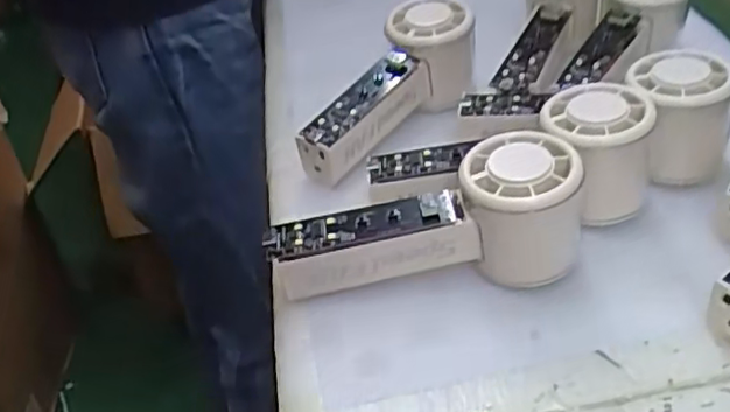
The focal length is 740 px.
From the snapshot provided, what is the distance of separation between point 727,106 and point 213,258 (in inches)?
19.11

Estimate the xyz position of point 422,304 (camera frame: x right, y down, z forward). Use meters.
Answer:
(0.029, 0.048, 0.368)

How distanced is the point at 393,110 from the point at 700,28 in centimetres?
24.7

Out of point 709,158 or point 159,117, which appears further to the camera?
point 159,117

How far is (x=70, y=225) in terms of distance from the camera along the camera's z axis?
1.386m

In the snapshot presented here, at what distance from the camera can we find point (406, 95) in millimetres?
475

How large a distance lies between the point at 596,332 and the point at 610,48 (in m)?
0.221

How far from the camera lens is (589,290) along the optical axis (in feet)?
1.197

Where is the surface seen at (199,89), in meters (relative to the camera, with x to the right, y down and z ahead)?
(-0.144, -0.102, 0.652)

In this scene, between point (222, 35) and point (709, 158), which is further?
point (222, 35)

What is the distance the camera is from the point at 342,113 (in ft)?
1.483

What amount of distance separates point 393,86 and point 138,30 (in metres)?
0.233

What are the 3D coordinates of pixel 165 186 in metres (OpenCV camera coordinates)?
(-0.183, -0.018, 0.684)

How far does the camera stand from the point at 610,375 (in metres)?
0.330

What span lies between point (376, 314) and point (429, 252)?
0.041 meters

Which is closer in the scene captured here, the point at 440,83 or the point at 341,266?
the point at 341,266

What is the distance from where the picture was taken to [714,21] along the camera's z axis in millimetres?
548

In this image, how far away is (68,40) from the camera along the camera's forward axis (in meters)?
0.643

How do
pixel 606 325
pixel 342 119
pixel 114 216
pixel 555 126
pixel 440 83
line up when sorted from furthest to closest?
pixel 114 216 → pixel 440 83 → pixel 342 119 → pixel 555 126 → pixel 606 325

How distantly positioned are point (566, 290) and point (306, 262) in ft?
0.422

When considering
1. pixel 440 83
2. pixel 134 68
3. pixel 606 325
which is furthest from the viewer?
pixel 134 68

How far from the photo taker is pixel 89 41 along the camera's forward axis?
0.608 metres

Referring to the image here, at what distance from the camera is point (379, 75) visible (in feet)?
1.548
